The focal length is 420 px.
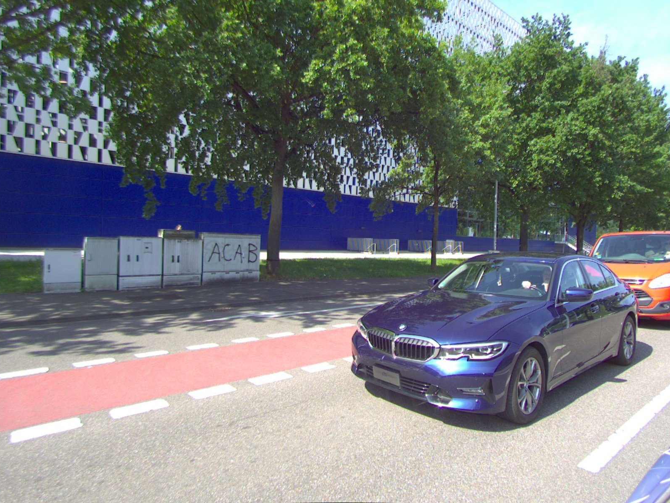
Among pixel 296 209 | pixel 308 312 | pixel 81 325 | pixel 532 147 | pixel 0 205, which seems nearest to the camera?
pixel 81 325

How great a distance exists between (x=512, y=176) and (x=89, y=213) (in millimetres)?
25921

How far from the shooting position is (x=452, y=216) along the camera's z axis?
45.9 metres

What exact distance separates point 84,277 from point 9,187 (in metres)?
15.1

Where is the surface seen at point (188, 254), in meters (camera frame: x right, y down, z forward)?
(-4.49, 0.09, 12.86)

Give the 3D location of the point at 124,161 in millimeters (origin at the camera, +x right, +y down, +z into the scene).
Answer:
(-7500, -3108, 14998)

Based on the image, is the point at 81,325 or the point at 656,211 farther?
the point at 656,211

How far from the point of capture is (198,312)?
9.58 m

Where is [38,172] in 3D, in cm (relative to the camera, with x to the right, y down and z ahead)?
(-1579, -402, 2246)

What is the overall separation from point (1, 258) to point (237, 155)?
34.6 feet

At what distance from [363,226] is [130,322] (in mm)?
30066

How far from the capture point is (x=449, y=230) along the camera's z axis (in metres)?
45.7

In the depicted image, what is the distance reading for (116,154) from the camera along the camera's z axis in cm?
1588

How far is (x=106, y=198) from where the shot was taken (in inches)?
967

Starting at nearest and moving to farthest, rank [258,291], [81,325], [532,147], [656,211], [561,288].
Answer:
[561,288] < [81,325] < [258,291] < [532,147] < [656,211]

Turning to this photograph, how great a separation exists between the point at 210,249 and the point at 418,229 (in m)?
31.7

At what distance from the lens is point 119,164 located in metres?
16.1

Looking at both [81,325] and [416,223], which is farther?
[416,223]

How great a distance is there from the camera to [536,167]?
24.8 meters

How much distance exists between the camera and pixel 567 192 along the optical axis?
28496 millimetres

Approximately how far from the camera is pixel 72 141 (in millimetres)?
28719

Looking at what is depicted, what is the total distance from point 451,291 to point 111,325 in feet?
21.1

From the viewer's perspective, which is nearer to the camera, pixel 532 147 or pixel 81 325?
pixel 81 325
